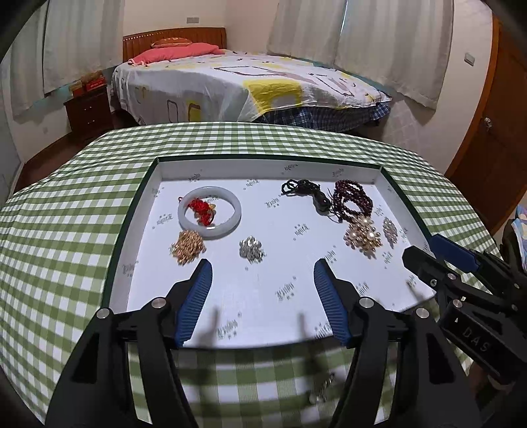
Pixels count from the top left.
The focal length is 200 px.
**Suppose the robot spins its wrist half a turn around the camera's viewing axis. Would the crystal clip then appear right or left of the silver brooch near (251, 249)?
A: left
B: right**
A

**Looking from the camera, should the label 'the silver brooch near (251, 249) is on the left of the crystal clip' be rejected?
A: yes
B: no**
B

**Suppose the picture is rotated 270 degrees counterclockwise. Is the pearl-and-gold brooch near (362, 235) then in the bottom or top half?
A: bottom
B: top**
A

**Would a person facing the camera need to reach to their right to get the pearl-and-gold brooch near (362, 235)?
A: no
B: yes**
A

